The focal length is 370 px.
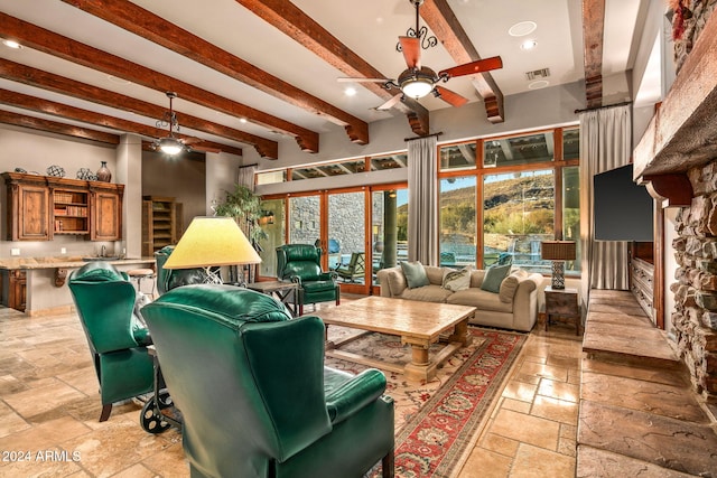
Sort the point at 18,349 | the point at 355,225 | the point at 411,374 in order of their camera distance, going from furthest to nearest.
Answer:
the point at 355,225, the point at 18,349, the point at 411,374

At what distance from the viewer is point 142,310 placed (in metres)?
1.27

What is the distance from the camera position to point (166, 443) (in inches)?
84.8

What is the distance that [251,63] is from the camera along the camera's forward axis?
445cm

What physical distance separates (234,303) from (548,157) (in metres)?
5.35

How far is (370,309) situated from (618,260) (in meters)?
3.14

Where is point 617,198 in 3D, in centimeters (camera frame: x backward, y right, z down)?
(-325, 228, -35)

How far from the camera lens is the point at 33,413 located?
250 cm

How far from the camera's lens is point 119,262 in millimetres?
5871

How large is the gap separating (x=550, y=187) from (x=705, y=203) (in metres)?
3.93

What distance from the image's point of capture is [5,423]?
93.5 inches

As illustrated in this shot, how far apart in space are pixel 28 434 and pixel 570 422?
131 inches

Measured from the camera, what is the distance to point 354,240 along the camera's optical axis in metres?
7.34

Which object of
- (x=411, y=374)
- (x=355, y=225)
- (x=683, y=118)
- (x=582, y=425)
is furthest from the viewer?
(x=355, y=225)

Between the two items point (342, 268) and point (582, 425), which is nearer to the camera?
point (582, 425)

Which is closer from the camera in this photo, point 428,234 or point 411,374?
point 411,374

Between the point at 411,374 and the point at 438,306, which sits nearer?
the point at 411,374

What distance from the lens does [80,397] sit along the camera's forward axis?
2746 millimetres

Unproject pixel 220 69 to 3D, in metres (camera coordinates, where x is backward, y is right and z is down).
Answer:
(-4.18, -1.56, -1.91)

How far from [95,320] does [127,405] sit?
0.78 m

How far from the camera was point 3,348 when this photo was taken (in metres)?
3.95

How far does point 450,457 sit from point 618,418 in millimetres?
863

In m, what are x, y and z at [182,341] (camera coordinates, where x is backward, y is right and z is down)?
(-1.20, -0.57, 0.33)
